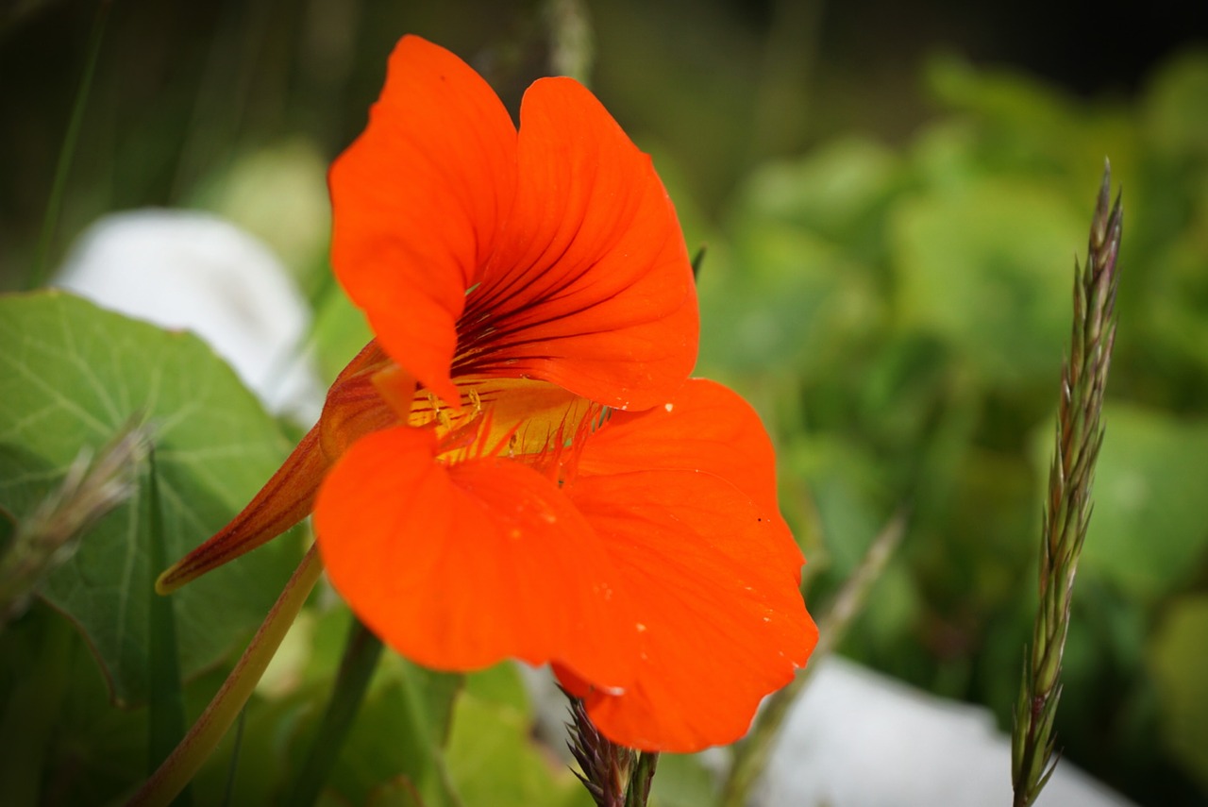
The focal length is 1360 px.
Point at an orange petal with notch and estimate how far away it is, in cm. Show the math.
Pixel: (586, 262)
Edge pixels: (562, 78), (603, 402)
Size in the image = √((603 − 562)² + (402 − 78)²) = 327 px
Actual size ≈ 2.6 cm
Depth = focal length × actual size ÷ size in the image = 1360 × 2.6 ÷ 327 = 10.8 cm
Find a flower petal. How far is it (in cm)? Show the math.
Pixel: (694, 568)
Edge pixels: (682, 387), (708, 742)
Size in the image = √((708 − 682)² + (742 − 387)²) = 356 px
Actual size ≈ 2.6 cm
Depth = focal length × actual size ÷ size in the image = 1360 × 2.6 ÷ 356 = 9.9 cm
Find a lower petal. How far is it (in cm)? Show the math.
Pixel: (470, 561)
Edge pixels: (323, 486), (634, 646)
Size in the image = √((634 − 323)² + (646 − 486)²) = 350 px
Actual size ≈ 2.3 cm
Depth = focal length × actual size ÷ size in the image = 1360 × 2.3 ÷ 350 = 8.9 cm
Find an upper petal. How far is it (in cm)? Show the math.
Pixel: (421, 203)
Edge pixels: (406, 366), (439, 47)
Size in the image = √((439 − 406)² + (366 − 47)²) = 321 px
Actual size ≈ 2.2 cm
Depth = focal length × actual size ÷ size in the image = 1360 × 2.2 ÷ 321 = 9.3 cm
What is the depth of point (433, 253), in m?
0.093
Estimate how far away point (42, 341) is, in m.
0.118
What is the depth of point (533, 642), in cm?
8.6
